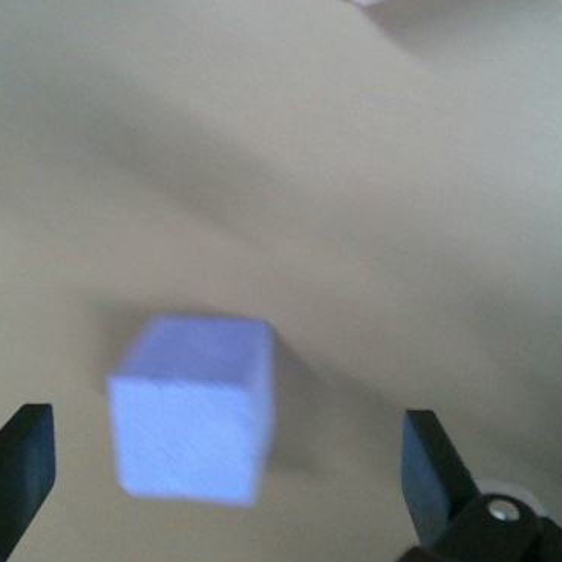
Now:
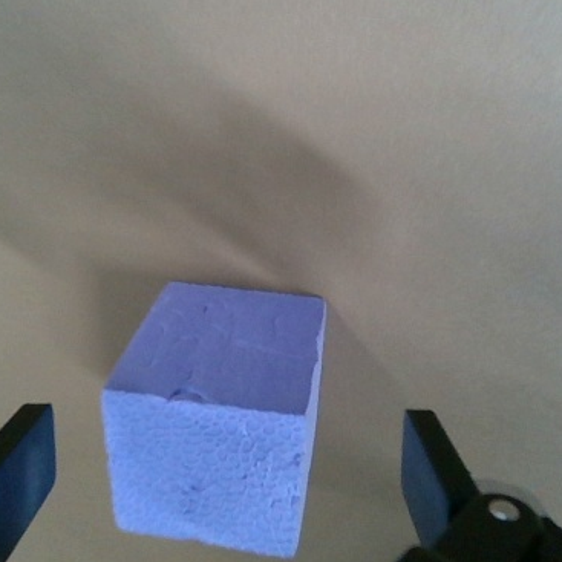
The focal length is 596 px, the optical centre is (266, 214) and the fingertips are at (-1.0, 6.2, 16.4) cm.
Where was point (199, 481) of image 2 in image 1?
[182, 448]
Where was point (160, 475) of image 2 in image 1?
[154, 445]
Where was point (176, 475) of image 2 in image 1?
[166, 444]
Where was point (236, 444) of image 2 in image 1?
[206, 416]
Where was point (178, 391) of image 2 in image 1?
[164, 381]
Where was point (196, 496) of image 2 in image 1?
[181, 460]
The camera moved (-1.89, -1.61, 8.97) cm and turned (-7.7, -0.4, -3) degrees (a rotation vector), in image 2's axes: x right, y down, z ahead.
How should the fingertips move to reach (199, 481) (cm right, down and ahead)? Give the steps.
Same point in image 1: (182, 448)
Lens distortion: small
Without the rotation = (182, 448) rotated by (7.7, 0.4, 3) degrees = (180, 355)
Disparity in y = 355 - 481 = -126 px
Pixels from centre = 355 - 214 = 141 px
Depth = (focal length * move down - pixels from centre * move ahead) / disparity = (596 * (-1.61) - 141 * 8.97) / (-126) = (-959.56 - 1264.77) / (-126) = -2224.33 / (-126) = 17.7 cm
Right of the camera = (x - centre x) * depth / focal length = (199 - 266) * 17.7 / 596 = -2.0 cm
Down from the camera = (y - centre y) * depth / focal length = (481 - 214) * 17.7 / 596 = 7.9 cm
Offset = (right, down, depth) - fingertips = (-2.0, 7.9, 17.7) - (-1.0, 6.2, 16.4) = (-1.0, 1.7, 1.3) cm
Would the fingertips close on that exact spot? maybe
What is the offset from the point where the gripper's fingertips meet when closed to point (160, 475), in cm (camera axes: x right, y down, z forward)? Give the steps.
Same point in image 1: (154, 445)
Lens distortion: small
Without the rotation = (154, 445) rotated by (7.7, 0.4, 3) degrees = (153, 351)
Disparity in y = 351 - 475 = -124 px
Pixels from centre = 351 - 214 = 137 px
Depth = (focal length * move down - pixels from centre * move ahead) / disparity = (596 * (-1.61) - 137 * 8.97) / (-124) = (-959.56 - 1228.89) / (-124) = -2188.45 / (-124) = 17.6 cm
Right of the camera = (x - centre x) * depth / focal length = (160 - 266) * 17.6 / 596 = -3.1 cm
Down from the camera = (y - centre y) * depth / focal length = (475 - 214) * 17.6 / 596 = 7.7 cm
Offset = (right, down, depth) - fingertips = (-3.1, 7.7, 17.6) - (-1.0, 6.2, 16.4) = (-2.1, 1.5, 1.2) cm
Would the fingertips close on that exact spot? maybe
